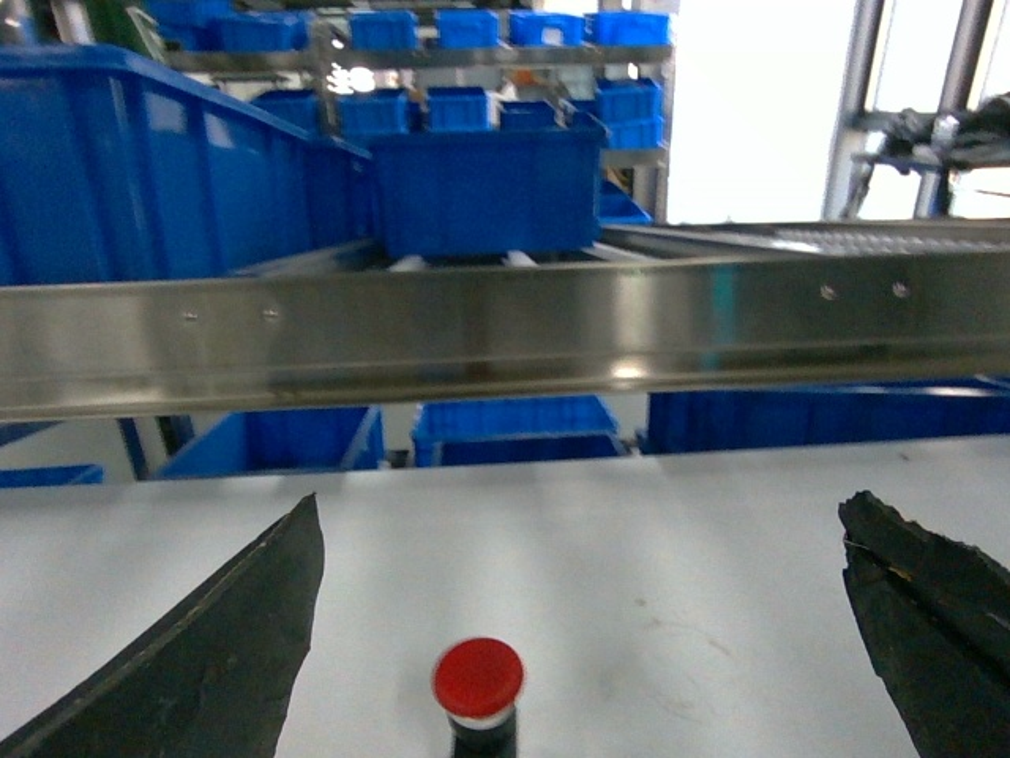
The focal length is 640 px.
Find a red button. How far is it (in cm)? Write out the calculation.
Pixel: (478, 675)
Edges: (433, 678), (523, 678)
Size in pixels = 523 − 433 = 90 px
Real size ≈ 3.7 cm
Depth = focal length × real size / size in pixels = 640 × 3.7 / 90 = 26.3 cm
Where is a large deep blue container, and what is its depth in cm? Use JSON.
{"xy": [142, 174], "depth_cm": 44.5}
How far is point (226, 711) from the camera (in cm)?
7.5
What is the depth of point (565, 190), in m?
0.927
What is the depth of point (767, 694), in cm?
33.7
